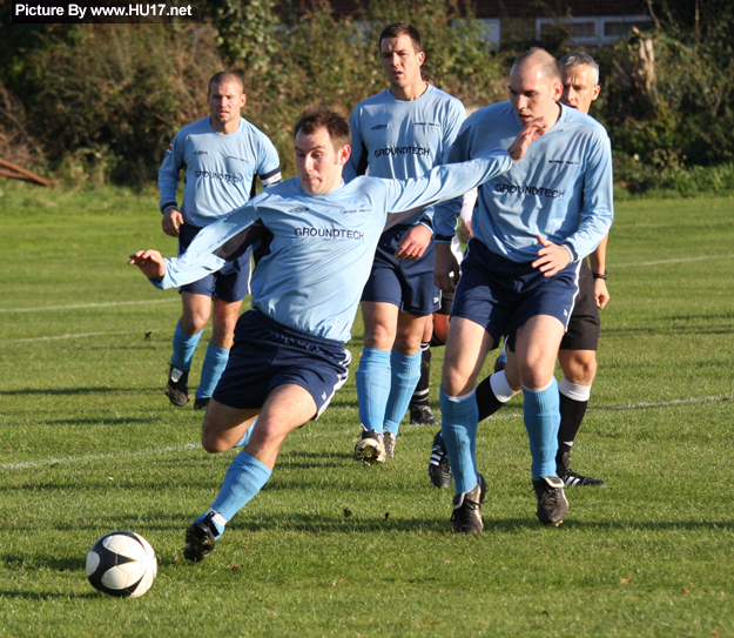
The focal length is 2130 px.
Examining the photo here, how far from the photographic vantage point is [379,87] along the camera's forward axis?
2431 inches

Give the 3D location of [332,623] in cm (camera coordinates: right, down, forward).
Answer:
(-12, 112, 780)

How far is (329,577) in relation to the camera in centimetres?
891

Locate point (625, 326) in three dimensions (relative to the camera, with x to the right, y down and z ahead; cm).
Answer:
(295, 8, 2428)

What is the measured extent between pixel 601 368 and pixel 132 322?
966cm

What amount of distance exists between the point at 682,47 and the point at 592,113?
350 centimetres

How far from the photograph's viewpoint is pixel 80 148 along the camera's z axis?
5944cm

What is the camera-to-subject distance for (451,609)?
8055 millimetres

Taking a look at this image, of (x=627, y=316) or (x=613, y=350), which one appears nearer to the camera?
(x=613, y=350)

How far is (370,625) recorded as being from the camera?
7758mm

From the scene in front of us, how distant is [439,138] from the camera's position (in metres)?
13.5

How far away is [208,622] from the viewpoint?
7.91 m

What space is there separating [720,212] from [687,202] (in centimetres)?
400

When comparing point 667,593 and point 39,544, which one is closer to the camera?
point 667,593

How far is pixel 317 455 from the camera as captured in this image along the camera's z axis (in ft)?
43.8

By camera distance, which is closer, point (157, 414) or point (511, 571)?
point (511, 571)

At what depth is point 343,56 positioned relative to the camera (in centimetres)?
6069

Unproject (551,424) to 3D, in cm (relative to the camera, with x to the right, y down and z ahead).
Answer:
(88, 51, 1019)

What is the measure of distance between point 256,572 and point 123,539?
26.2 inches

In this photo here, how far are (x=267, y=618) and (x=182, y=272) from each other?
1.90m

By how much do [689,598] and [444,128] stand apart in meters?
6.00

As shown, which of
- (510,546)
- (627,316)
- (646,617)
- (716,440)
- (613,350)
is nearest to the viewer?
(646,617)

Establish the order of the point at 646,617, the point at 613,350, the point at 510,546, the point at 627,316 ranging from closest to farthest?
the point at 646,617
the point at 510,546
the point at 613,350
the point at 627,316
